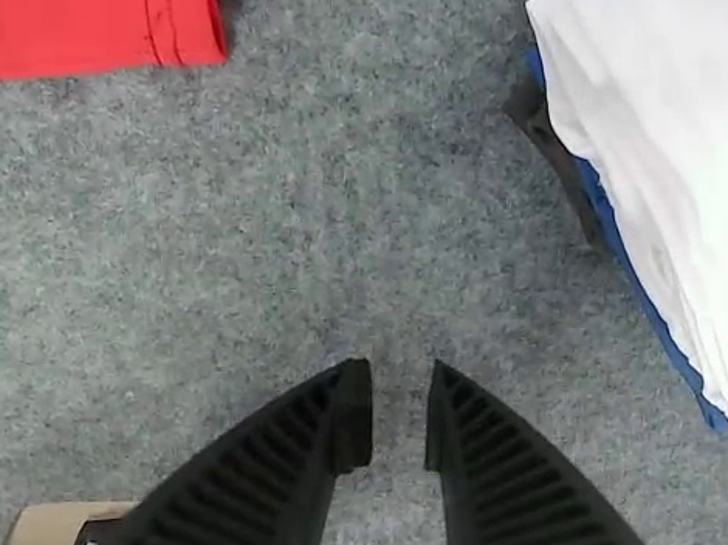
In this image, the depth of the spot at [374, 528] is roughly 266 millimeters.
The real-world distance between the spot at [247, 327] and the spot at [48, 378] is approximately 71 millimeters.
As far as I can tell, the spot at [72, 440] is 257 millimeters from the camera.
The estimated depth of the spot at [370, 263] from the camera is 238 millimeters.
